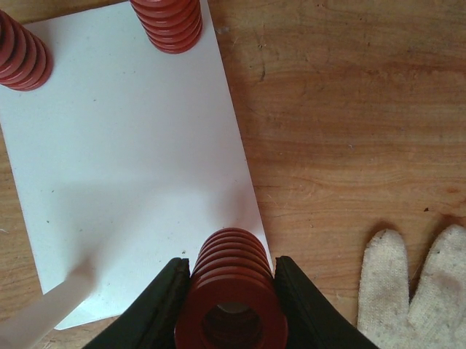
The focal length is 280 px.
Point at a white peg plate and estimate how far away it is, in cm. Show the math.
Location: (131, 167)
Edges: (16, 184), (238, 129)
Apparent size = √((238 - 16)² + (184 - 129)²) = 229 px
Actual size ≈ 12.0 cm
Depth = focal length · actual size / apparent size = 280 · 12.0 / 229 = 14.7 cm
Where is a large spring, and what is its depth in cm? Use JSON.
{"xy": [231, 291], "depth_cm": 7.7}
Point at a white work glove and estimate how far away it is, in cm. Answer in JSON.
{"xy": [435, 302], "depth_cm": 15.7}
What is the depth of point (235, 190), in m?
0.149
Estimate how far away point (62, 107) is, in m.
0.147
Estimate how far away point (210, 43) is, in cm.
14.9
